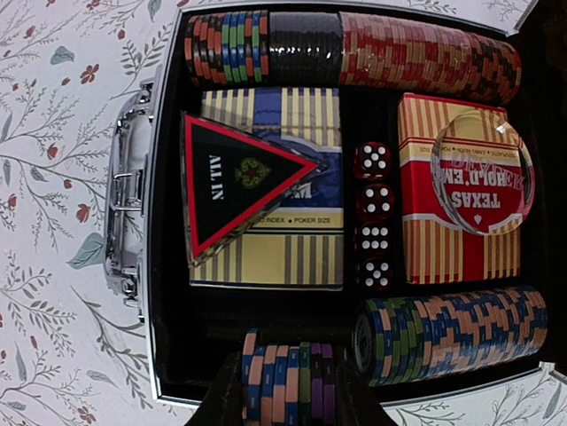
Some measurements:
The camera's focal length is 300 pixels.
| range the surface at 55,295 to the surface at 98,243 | 5.2 centimeters. |
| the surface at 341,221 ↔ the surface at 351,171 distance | 3.1 centimeters. |
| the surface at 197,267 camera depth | 12.2 centimeters. |
